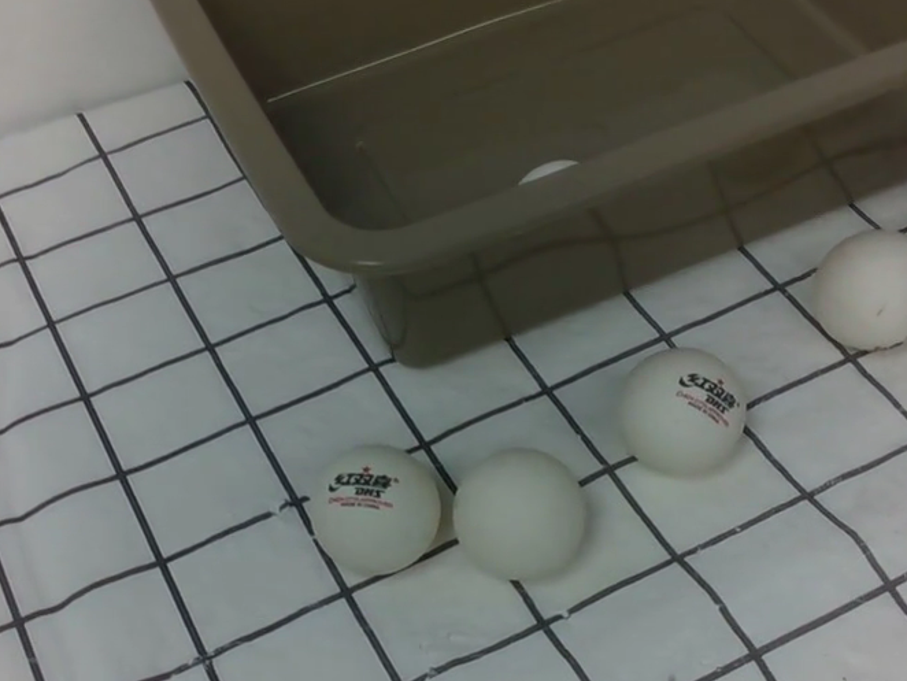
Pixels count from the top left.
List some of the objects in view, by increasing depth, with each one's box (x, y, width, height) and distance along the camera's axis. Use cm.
white ping pong ball: [452, 449, 137, 132], 35.6 cm
white ping pong ball: [310, 445, 131, 130], 35.7 cm
white ping pong ball: [618, 349, 129, 128], 37.1 cm

